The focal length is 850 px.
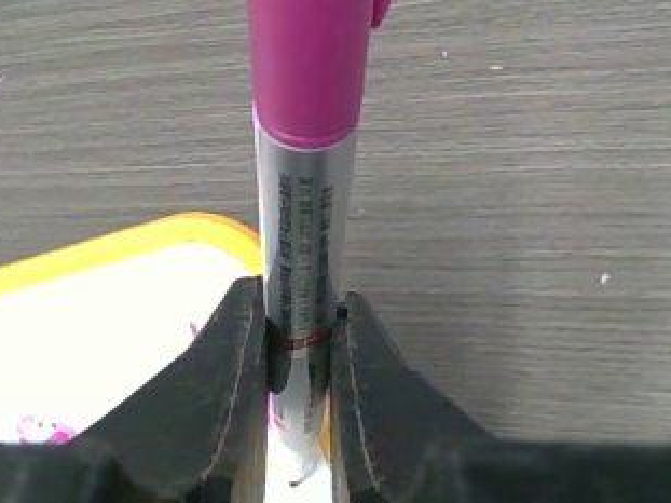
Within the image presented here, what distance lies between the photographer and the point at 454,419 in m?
0.089

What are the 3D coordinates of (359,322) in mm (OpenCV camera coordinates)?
(3, 10, 121)

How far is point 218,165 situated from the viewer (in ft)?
1.168

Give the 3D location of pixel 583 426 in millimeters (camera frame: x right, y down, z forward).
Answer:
(81, 57, 281)

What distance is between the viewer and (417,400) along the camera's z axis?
0.306 feet

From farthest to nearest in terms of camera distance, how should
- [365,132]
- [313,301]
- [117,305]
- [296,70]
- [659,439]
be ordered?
[365,132] → [659,439] → [117,305] → [313,301] → [296,70]

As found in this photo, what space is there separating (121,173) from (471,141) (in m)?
0.156

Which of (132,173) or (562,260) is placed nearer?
(562,260)

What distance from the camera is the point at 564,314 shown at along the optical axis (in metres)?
0.292

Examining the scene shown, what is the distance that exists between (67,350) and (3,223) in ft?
0.717

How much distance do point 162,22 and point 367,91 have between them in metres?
0.113

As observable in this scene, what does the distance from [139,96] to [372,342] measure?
296 mm

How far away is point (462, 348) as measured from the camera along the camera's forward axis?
0.302 metres

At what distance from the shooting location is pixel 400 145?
32.9 cm

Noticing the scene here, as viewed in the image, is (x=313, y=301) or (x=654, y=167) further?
(x=654, y=167)

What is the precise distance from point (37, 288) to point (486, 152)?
0.592ft

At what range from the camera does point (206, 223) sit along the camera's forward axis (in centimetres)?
18.2

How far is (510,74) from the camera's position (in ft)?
1.049

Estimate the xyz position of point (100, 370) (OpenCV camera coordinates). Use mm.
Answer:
(-55, 27, 196)

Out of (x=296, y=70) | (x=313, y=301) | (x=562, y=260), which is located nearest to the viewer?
(x=296, y=70)

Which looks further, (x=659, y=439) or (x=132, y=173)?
(x=132, y=173)

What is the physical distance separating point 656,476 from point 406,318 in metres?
0.277

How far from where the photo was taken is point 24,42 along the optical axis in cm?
41.5
